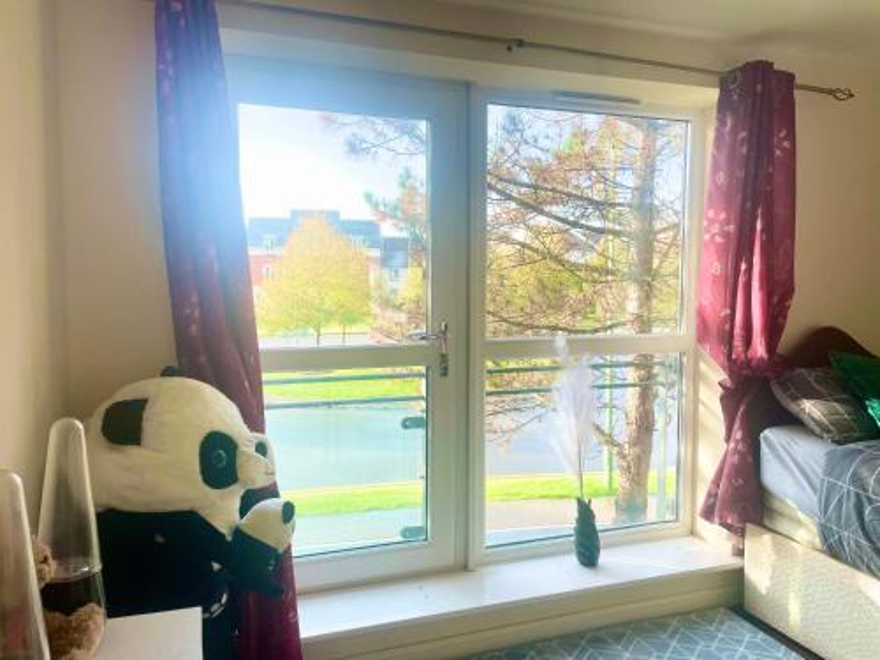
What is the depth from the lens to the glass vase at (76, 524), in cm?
108.0
